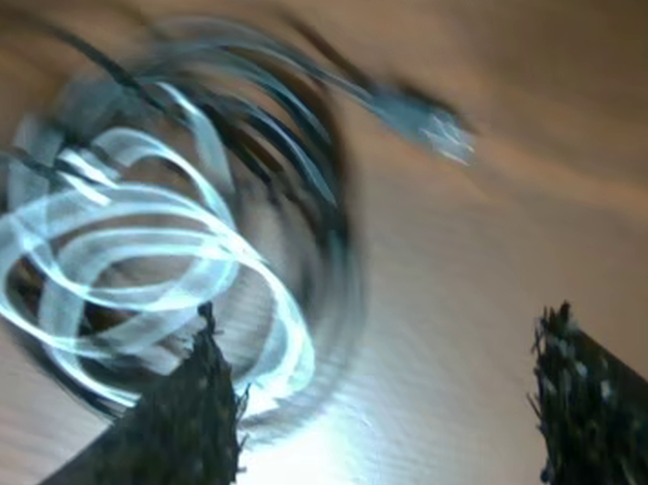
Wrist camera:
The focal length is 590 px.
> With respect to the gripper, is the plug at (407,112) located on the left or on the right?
For the plug at (407,112), it's right.
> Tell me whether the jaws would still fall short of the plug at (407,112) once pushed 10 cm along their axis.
Yes
